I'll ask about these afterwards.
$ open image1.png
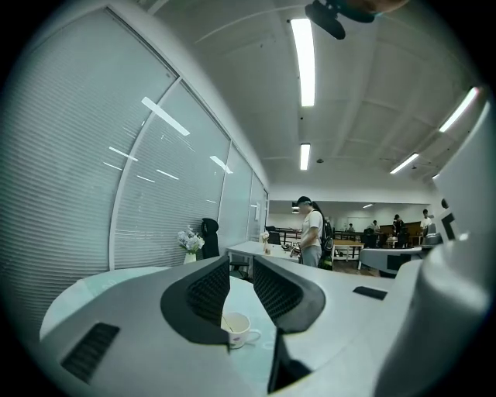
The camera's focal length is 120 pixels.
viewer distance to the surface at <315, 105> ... 201 centimeters
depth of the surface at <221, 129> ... 146 centimeters
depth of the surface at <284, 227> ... 481 centimeters
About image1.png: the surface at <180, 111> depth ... 84 centimeters
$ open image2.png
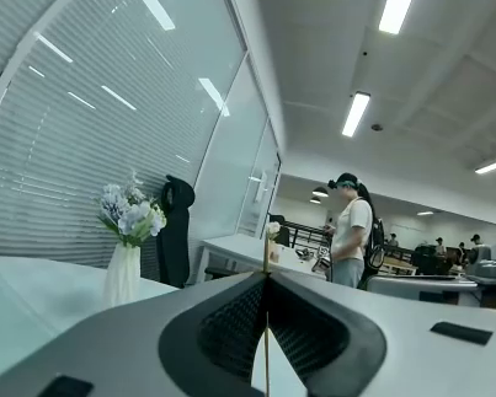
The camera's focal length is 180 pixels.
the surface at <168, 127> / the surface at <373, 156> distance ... 458 centimeters
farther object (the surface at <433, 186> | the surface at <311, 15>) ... the surface at <433, 186>
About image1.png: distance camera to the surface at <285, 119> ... 238 centimeters
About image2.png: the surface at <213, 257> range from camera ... 162 centimeters
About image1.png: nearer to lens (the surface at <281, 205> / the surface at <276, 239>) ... the surface at <276, 239>
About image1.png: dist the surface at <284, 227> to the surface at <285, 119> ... 400 centimeters
